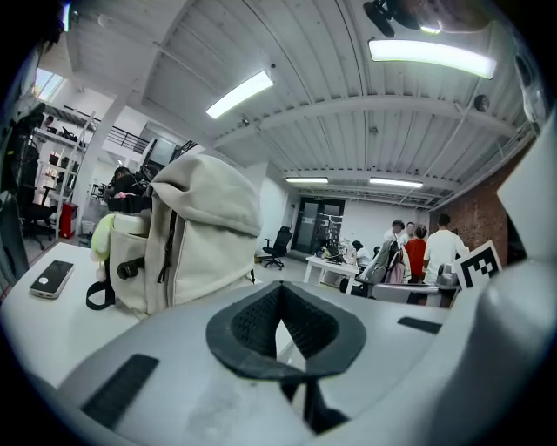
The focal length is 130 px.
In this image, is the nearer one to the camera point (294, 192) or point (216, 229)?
point (216, 229)

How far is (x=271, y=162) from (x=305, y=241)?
3026 mm

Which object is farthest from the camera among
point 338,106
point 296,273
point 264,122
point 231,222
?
point 296,273

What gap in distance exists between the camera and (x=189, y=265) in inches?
6.98

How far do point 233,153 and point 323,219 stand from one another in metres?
3.712

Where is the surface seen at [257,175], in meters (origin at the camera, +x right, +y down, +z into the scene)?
(-0.622, -1.215, 3.582)

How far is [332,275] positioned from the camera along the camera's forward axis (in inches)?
83.05

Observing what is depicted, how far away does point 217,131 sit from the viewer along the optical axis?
8.399 ft

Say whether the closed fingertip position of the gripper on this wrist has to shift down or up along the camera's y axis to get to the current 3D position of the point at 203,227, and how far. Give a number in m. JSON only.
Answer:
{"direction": "up", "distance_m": 0.037}

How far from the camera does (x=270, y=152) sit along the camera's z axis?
3172 mm

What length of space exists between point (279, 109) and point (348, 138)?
1315 millimetres

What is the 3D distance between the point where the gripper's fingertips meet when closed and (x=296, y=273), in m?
3.395

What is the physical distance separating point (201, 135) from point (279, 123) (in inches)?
82.05

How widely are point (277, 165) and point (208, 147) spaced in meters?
1.997

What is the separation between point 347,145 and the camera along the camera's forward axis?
86.28 inches

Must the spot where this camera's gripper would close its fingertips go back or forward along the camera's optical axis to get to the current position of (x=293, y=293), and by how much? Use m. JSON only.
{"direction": "back", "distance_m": 0.021}

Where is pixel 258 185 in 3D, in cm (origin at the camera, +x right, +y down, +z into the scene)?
(-55.2, -91.0, 349.4)

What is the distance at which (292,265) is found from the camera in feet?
12.650

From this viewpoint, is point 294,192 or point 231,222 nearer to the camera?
point 231,222

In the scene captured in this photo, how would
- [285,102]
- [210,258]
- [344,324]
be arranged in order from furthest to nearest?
[285,102], [210,258], [344,324]

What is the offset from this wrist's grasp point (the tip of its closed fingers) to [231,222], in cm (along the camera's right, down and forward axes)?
(-10.5, -4.5, 14.9)

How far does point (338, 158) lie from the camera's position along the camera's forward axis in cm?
270.2

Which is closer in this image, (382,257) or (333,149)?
(382,257)

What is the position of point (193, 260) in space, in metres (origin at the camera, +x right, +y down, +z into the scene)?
(-0.138, 0.068, 0.185)

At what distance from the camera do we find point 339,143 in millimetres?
2214

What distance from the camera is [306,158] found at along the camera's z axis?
10.039ft

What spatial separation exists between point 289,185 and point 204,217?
4614 millimetres
